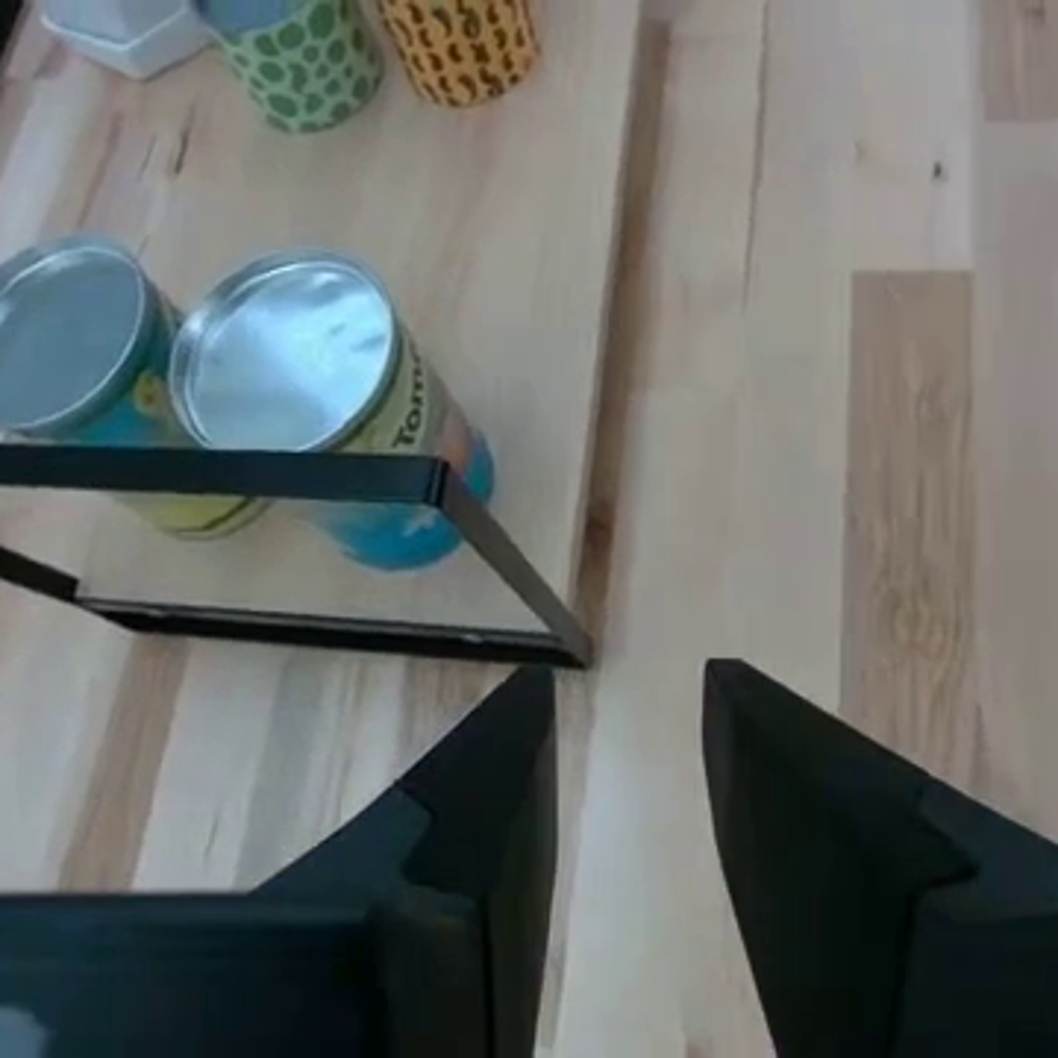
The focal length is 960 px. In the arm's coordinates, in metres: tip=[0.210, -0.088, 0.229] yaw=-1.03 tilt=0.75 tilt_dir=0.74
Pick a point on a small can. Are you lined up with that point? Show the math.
Small can: pixel (304, 377)
Spot straight below the gripper: (699, 847)
Error right in the picture ≈ -0.097 m
Error up in the picture ≈ 0.119 m
Picture right, in the arm's axes = (cos(yaw), sin(yaw)) = (cos(-1.03), sin(-1.03)) = (0.515, -0.857)
Picture up, in the arm's axes = (-sin(yaw), cos(yaw)) = (0.857, 0.515)
Move = error right × picture right + error up × picture up = -0.097 × (0.515, -0.857) + 0.119 × (0.857, 0.515) = (0.052, 0.144) m
Goal = tip + move = (0.210, -0.088) + (0.052, 0.144) = (0.262, 0.056) m
Distance to move = √(0.052² + 0.144²) = 0.153 m
Lined up (within 0.02 m)? 0.153 ≥ 0.02, so no
